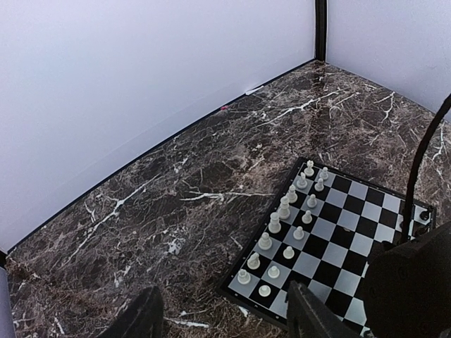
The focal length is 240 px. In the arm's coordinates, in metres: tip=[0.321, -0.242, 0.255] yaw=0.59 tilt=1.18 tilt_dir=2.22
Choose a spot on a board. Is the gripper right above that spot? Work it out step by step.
Board: pixel (329, 262)
Spot straight below the gripper: (252, 335)
Offset right in the image ≈ 0.115 m
Offset up in the image ≈ 0.087 m
Image right, in the arm's axes = (cos(yaw), sin(yaw)) = (cos(0.59), sin(0.59)) = (0.831, 0.556)
Image up, in the arm's axes = (-sin(yaw), cos(yaw)) = (-0.556, 0.831)
Move = offset right · image right + offset up · image up = 0.115 · (0.831, 0.556) + 0.087 · (-0.556, 0.831) = (0.047, 0.136) m
Target = tip + move = (0.321, -0.242) + (0.047, 0.136) = (0.368, -0.106) m
Length of the move = √(0.047² + 0.136²) = 0.144 m
Lined up (within 0.02 m)? 0.144 ≥ 0.02, so no
